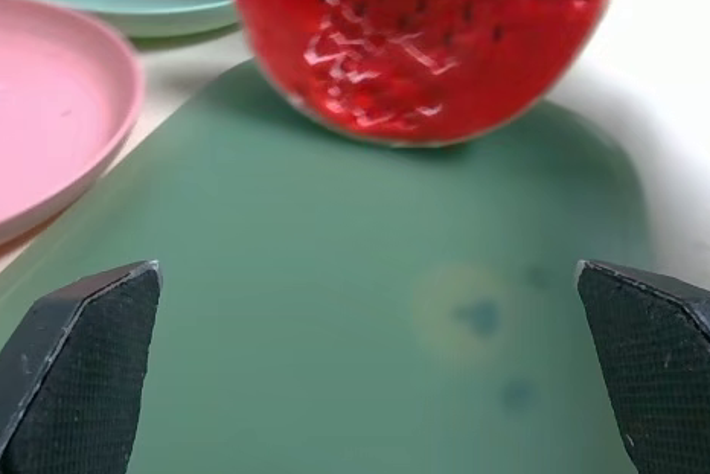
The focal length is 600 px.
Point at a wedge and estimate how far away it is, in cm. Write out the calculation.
Pixel: (415, 31)
Edge pixels: (239, 10), (563, 72)
Apparent span = √((563 − 239)² + (72 − 10)²) = 330 px
Real span ≈ 13.8 cm
Distance from the camera = focal length × real span ÷ apparent span = 600 × 13.8 ÷ 330 = 25.1 cm
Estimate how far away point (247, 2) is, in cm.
25.7
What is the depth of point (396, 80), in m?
0.255
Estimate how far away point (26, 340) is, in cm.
6.8
